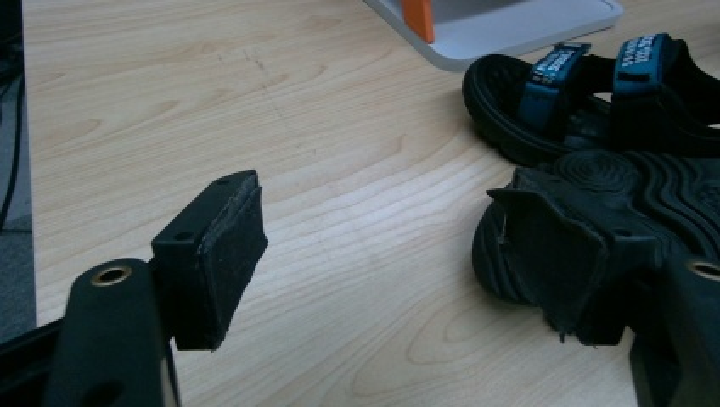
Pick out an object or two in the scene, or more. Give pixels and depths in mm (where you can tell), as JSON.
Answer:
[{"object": "flipped sandal", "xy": [627, 185], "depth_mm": 183}, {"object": "upright sandal", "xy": [595, 94]}]

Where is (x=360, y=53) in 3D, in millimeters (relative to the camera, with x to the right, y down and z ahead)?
(1, -130, 317)

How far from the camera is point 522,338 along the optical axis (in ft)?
0.601

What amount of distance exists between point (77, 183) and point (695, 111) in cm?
36.2

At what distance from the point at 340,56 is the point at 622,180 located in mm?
227

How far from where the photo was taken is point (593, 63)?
0.757 ft

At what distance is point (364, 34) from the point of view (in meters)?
0.336

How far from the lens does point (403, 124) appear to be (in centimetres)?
26.9

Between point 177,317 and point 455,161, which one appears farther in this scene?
point 455,161

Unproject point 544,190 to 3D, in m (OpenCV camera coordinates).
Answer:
(0.047, -0.003, 0.093)

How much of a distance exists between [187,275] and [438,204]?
17.7cm

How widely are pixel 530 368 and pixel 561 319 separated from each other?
11.2 centimetres

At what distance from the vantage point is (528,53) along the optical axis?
13.45 inches

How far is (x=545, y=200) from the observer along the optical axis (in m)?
0.089

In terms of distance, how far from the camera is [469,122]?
276 millimetres

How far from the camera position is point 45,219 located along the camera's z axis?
0.199 meters

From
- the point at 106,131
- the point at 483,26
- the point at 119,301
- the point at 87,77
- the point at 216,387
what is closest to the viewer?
the point at 119,301

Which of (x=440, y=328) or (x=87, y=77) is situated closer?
(x=440, y=328)
